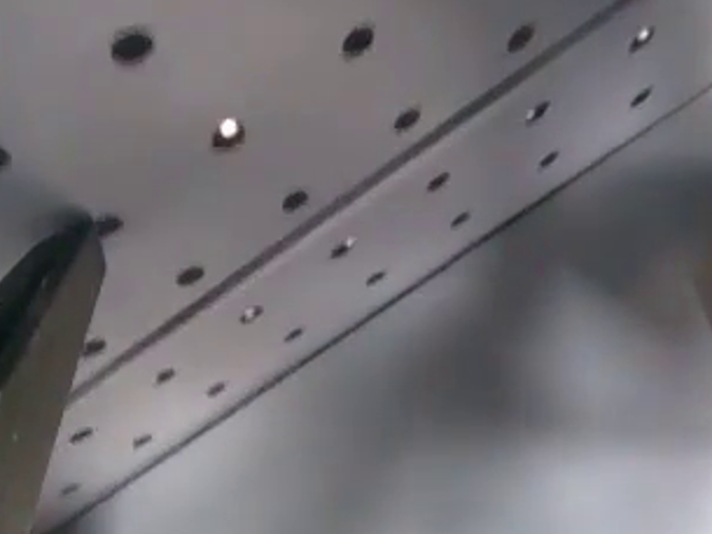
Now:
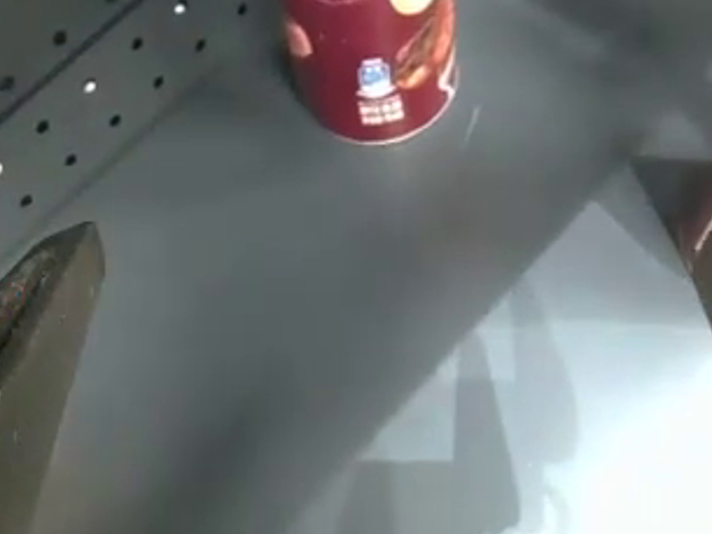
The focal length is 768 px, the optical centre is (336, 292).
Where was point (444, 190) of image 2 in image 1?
out of view
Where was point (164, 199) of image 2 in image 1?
[434, 427]
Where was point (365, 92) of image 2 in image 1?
out of view
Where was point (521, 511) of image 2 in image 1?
out of view
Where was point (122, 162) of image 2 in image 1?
[377, 333]
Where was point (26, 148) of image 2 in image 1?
[221, 340]
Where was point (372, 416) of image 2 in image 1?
out of view
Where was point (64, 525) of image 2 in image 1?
out of view
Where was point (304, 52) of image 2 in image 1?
out of view
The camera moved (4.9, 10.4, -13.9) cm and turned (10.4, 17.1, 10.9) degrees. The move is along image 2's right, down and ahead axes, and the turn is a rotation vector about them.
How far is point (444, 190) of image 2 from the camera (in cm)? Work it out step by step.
Match in image 1: out of view, so can't triangulate
Estimated depth ≈ 29.8 cm
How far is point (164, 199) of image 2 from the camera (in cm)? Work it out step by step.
Match in image 1: (434, 427)
Lens distortion: small
Corrected for the turn = (434, 427) rotated by (-10.4, -17.1, -10.9) degrees = (242, 578)
Disparity in y = 578 − 199 = 379 px
Pixels from centre = 578 − 292 = 286 px
Depth = (focal length × move down − pixels from centre × move ahead) ÷ disparity = (768 × 10.4 − 286 × (-13.9)) ÷ 379 = (7987.2 − (-3975.4)) ÷ 379 = 11962.6 ÷ 379 = 31.6 cm
